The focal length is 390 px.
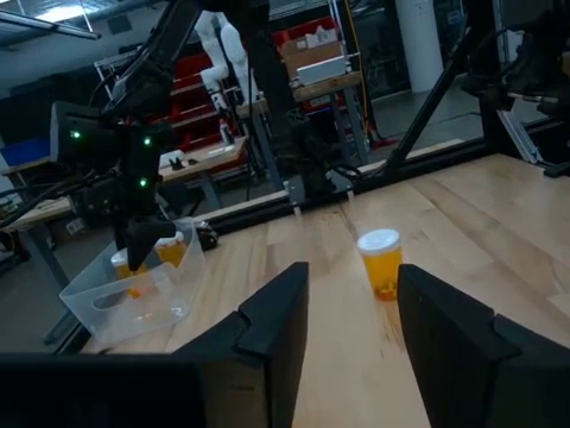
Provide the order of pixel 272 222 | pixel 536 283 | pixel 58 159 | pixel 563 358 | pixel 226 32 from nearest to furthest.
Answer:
pixel 563 358 → pixel 536 283 → pixel 58 159 → pixel 272 222 → pixel 226 32

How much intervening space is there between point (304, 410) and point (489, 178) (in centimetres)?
52.4

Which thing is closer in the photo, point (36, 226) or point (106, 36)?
point (36, 226)

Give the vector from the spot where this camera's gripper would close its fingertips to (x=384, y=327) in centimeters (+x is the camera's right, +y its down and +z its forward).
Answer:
(7.7, 9.2, 26.4)

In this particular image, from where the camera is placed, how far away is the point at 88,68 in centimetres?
463.7

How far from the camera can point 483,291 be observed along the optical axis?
0.369m

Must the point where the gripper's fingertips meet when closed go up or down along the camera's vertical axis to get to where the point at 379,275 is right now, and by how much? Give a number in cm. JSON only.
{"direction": "down", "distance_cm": 4.5}

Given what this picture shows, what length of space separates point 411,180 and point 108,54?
481.0 cm

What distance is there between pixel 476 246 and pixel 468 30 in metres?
0.424

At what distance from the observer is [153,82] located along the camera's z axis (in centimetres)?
54.0

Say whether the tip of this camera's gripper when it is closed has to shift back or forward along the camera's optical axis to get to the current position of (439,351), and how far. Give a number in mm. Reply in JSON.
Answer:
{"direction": "back", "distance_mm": 34}

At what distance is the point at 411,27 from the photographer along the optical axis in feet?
15.880

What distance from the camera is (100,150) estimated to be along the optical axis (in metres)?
0.518

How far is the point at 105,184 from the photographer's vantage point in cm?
53.6

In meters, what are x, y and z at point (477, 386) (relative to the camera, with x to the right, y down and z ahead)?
(0.032, 0.028, 0.059)

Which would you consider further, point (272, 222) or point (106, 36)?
point (106, 36)

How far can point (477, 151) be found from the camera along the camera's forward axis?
745 mm

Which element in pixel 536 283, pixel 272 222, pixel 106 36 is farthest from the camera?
pixel 106 36

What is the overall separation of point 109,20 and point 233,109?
3.034 m

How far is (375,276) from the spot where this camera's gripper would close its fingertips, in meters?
0.312

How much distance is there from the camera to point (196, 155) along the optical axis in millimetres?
2531

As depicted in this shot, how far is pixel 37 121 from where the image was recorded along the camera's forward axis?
15.508 feet

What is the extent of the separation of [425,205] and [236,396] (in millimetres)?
612

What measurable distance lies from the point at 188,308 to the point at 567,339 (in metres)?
0.430

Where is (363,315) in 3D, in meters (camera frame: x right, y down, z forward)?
(0.084, 0.107, 0.398)

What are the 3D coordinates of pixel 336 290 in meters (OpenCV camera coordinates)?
(0.064, 0.093, 0.463)

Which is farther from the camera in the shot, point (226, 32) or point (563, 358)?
point (226, 32)
